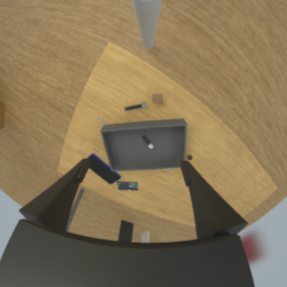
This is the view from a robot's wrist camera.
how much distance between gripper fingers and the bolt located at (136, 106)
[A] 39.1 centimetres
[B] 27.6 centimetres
[B]
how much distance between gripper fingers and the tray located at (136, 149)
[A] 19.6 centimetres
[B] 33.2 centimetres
[B]
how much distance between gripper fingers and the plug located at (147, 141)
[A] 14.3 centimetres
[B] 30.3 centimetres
[B]
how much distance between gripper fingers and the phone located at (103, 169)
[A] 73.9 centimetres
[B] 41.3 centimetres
[B]
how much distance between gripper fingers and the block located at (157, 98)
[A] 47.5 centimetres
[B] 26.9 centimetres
[B]
